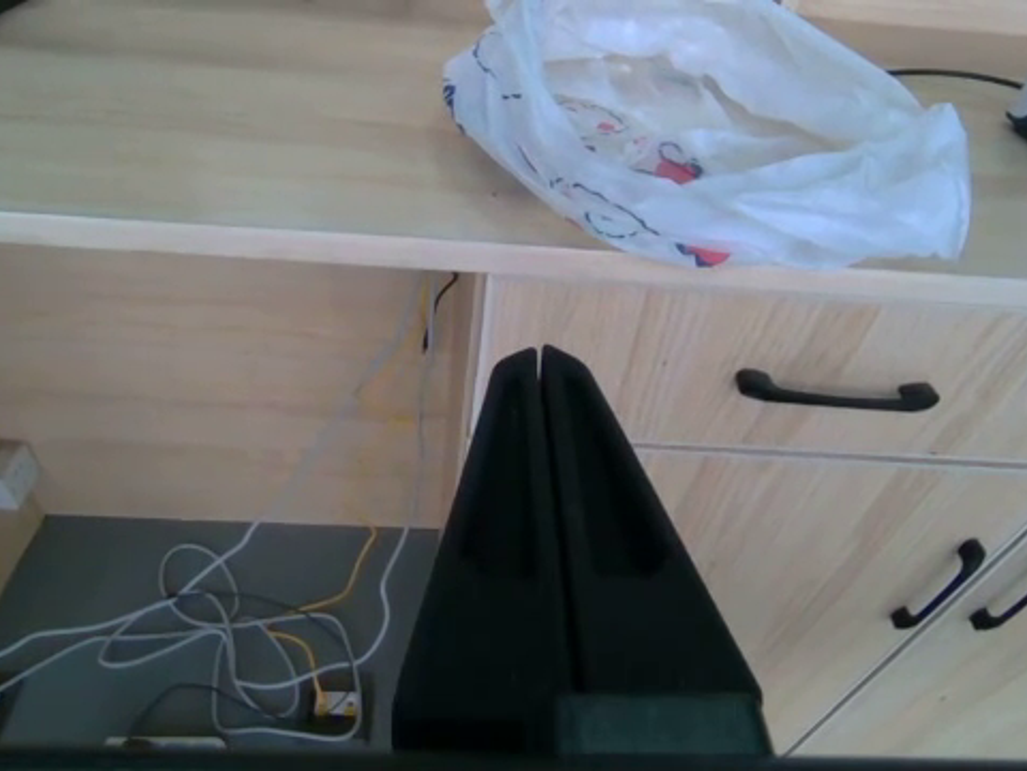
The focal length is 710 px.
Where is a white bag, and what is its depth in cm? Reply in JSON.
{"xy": [687, 118], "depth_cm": 49.1}
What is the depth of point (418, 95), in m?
0.491
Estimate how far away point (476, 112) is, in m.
0.394
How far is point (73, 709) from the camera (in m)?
1.031
